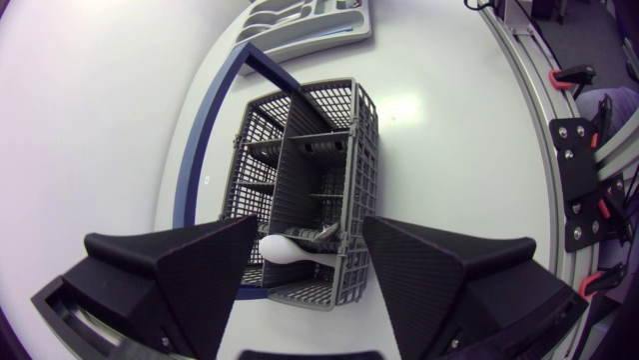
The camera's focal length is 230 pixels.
Quick check: how far is the white spoon seen at (x=288, y=250) from the basket seen at (x=300, y=150), in mm? Roughly is fine. Just the number.

110

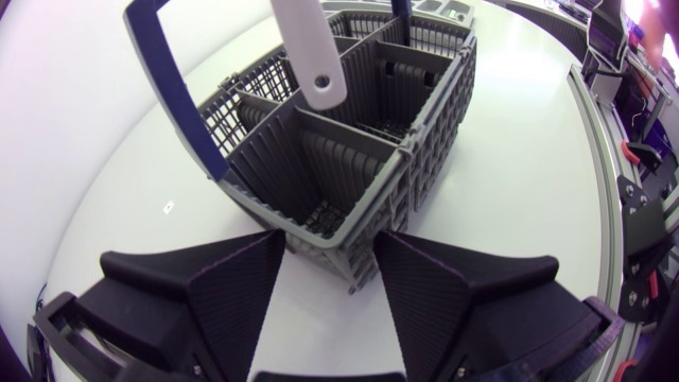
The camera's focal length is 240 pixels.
Quick check: how far is the spot at pixel (x=157, y=185) from the basket seen at (x=350, y=159), in mm? Roughly is fine. Just the number.

315

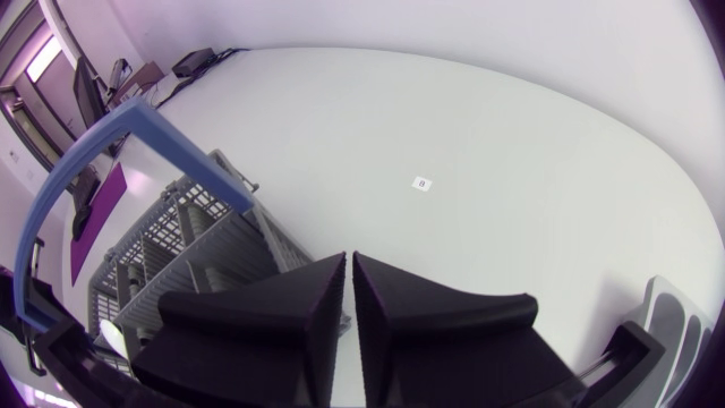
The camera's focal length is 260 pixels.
Quick check: how far is the small white sticker seen at (x=421, y=180) from the table seen at (x=532, y=125), in mm? Roughly is fine. Just the number.

179

